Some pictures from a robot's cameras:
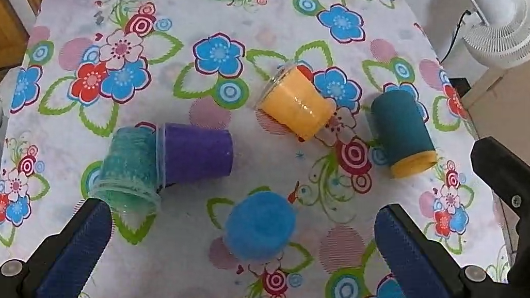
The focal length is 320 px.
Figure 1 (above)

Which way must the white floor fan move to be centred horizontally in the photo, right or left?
left
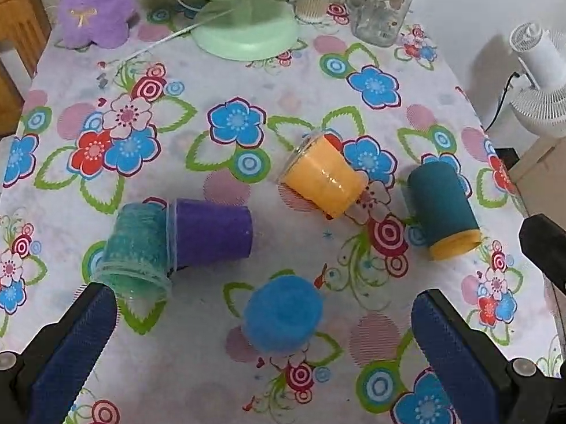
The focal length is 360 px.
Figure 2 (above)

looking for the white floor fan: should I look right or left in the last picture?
right
